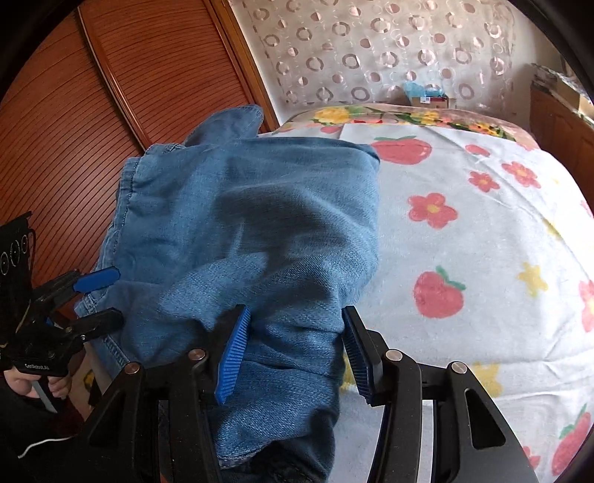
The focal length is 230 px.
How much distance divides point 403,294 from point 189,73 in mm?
1219

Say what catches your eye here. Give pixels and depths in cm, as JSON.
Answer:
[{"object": "bed", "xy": [483, 238], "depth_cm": 22.1}]

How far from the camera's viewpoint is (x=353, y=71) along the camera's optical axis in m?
1.536

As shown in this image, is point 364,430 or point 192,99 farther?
point 192,99

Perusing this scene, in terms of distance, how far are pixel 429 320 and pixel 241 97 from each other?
1.383 meters

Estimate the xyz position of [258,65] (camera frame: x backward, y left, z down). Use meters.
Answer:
(-1.745, 0.350, -1.874)

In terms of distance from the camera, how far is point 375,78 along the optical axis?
1.507 m

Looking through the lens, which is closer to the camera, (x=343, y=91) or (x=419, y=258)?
(x=419, y=258)

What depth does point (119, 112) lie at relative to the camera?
1.866ft

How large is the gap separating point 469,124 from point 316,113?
98.8 cm

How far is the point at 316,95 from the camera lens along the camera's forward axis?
6.132ft

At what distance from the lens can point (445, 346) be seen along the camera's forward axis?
168 millimetres

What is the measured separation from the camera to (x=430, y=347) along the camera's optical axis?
0.171 meters

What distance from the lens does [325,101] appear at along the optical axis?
1.894 meters

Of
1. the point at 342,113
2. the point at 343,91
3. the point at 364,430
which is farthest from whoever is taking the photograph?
the point at 343,91

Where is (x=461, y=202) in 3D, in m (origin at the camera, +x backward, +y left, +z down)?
(-0.264, -0.234, -0.075)

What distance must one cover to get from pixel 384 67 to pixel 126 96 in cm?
188.2

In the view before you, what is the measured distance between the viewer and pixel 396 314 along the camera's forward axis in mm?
197
